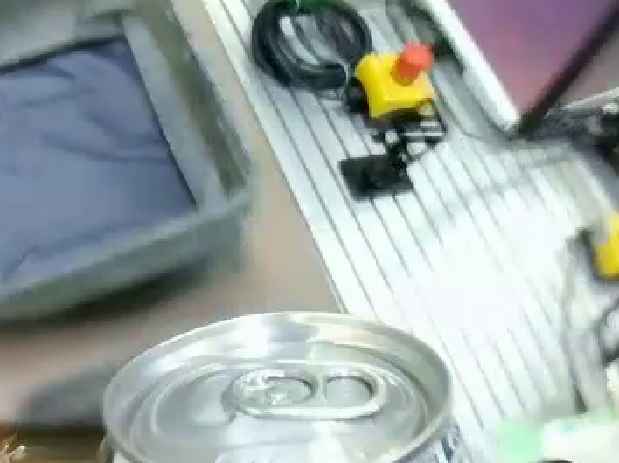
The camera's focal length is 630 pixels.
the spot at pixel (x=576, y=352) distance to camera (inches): 28
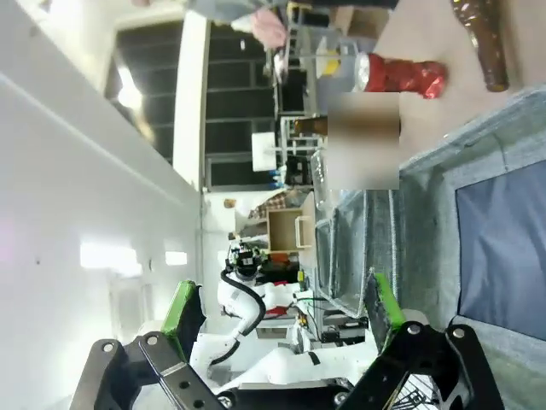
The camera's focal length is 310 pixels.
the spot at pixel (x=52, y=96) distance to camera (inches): 71
